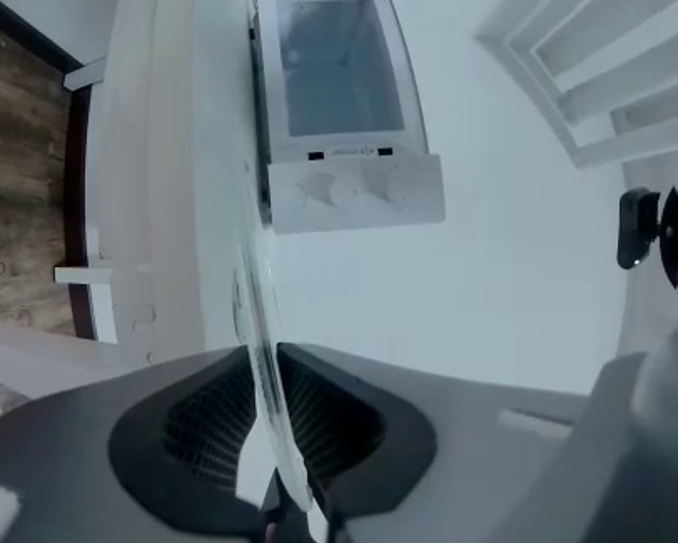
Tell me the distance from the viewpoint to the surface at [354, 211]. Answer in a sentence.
From where the picture was taken, the surface at [354, 211] is about 32.1 cm away.

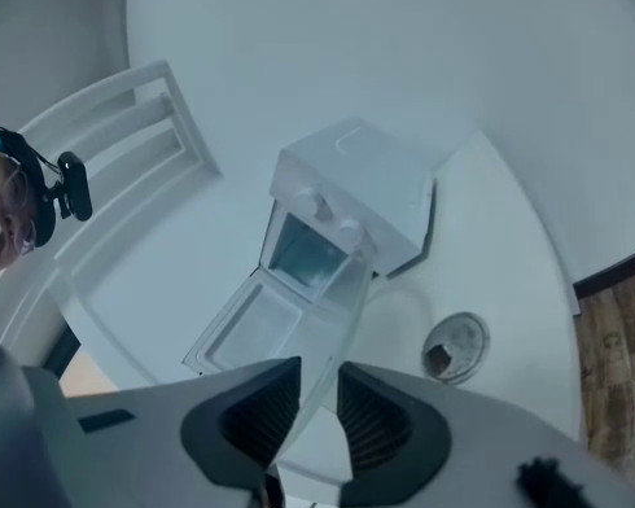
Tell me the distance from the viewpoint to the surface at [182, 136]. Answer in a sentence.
From where the picture was taken, the surface at [182, 136] is about 91.8 cm away.

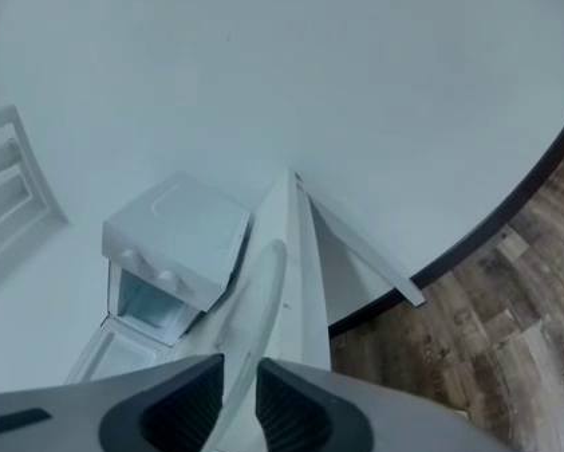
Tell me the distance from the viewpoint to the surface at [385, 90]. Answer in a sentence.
From where the picture was taken, the surface at [385, 90] is about 47.7 cm away.

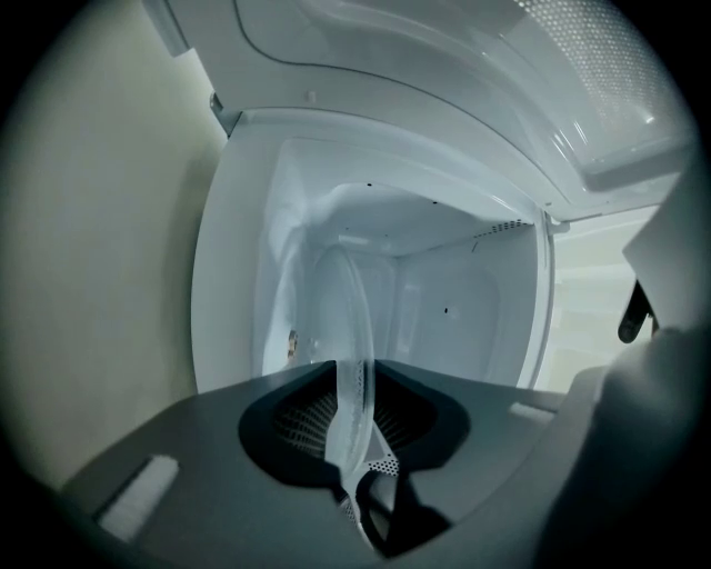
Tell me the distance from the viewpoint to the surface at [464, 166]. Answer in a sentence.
From where the picture was taken, the surface at [464, 166] is about 6.5 cm away.

